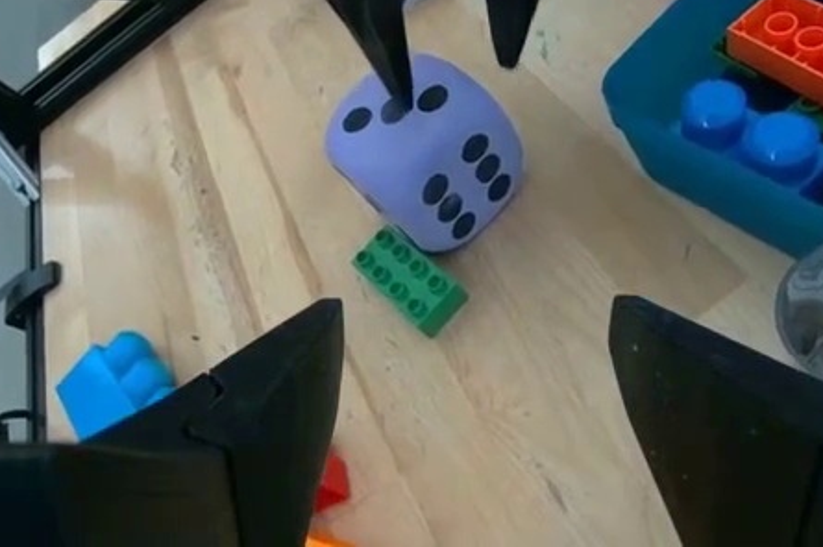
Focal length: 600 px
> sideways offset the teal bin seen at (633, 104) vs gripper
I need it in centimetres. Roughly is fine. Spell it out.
Right by nine centimetres
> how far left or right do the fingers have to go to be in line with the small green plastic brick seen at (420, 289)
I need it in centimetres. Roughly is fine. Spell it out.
Left by one centimetre
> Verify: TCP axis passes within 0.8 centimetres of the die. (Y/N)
N
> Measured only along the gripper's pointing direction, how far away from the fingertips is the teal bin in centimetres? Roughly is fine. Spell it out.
Nineteen centimetres
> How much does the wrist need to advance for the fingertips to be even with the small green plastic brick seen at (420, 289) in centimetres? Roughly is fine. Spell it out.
Nineteen centimetres
